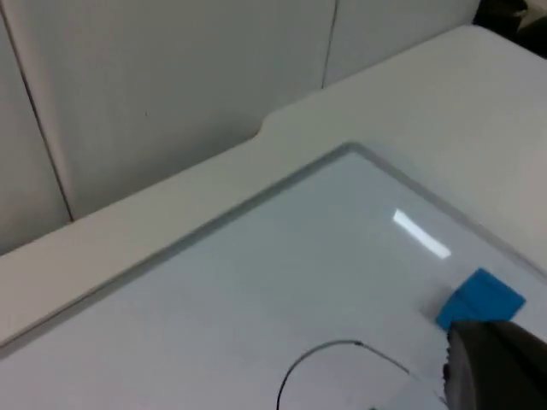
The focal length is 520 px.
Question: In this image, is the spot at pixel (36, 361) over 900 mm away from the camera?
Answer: no

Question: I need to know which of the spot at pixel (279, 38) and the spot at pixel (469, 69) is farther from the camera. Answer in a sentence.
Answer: Comparing the spot at pixel (469, 69) and the spot at pixel (279, 38), the more distant object is the spot at pixel (469, 69).

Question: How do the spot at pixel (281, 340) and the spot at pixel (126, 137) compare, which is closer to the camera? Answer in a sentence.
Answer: Measured from the camera, the closer of the spot at pixel (281, 340) and the spot at pixel (126, 137) is the spot at pixel (281, 340).

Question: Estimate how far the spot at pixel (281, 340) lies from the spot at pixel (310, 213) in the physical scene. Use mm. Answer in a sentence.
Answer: The spot at pixel (310, 213) and the spot at pixel (281, 340) are 165 mm apart.

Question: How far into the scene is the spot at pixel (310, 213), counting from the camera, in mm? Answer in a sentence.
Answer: Measured from the camera, the spot at pixel (310, 213) is 593 mm away.

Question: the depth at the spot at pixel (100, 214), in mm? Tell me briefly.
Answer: The depth of the spot at pixel (100, 214) is 578 mm.

